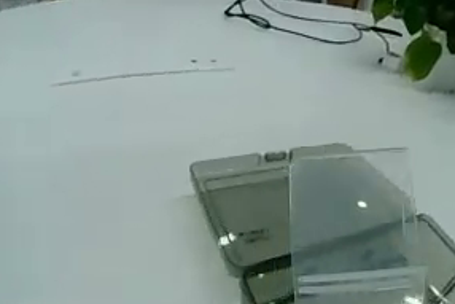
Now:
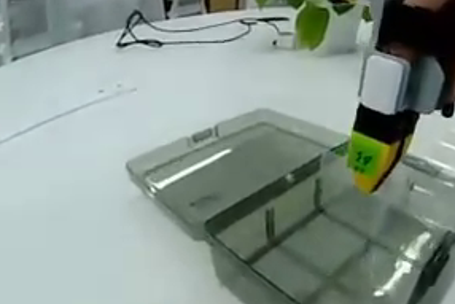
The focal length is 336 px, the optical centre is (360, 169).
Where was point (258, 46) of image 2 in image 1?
[363, 59]
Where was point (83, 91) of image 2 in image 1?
[176, 54]
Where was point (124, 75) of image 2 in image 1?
[223, 50]
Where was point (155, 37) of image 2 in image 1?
[264, 16]
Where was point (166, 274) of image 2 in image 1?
[196, 288]
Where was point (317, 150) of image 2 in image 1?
[381, 216]
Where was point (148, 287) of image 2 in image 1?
[176, 294]
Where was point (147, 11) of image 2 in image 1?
out of view
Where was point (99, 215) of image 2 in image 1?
[151, 202]
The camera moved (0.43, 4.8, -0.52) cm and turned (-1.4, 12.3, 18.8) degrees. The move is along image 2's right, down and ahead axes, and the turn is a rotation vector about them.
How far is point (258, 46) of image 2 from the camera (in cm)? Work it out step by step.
Same point in image 1: (363, 59)
Lens distortion: too large to triangulate
Depth by eye: about 68.1 cm
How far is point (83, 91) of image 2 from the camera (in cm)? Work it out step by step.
Same point in image 1: (176, 54)
Lens distortion: too large to triangulate
Depth by eye: about 38.9 cm
